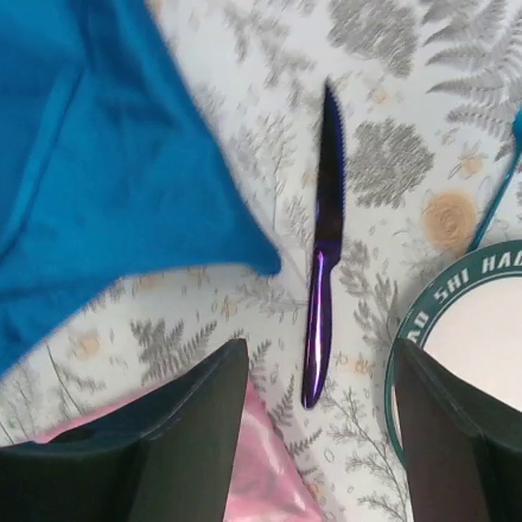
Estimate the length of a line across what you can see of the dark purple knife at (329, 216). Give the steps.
Real size ≈ 19.8 cm
Edge pixels: (315, 405), (338, 106)
Apparent size = √((338 − 315)² + (405 − 106)²) = 300 px
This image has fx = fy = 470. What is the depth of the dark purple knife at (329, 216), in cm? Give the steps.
Distance from the camera = focal length × real size / apparent size = 470 × 19.8 / 300 = 31.0 cm
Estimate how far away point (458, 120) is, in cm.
31.9
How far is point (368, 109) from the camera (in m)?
0.308
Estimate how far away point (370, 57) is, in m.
0.306
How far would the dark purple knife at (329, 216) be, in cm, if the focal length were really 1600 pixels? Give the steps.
Distance from the camera = focal length × real size / apparent size = 1600 × 19.8 / 300 = 105.6 cm
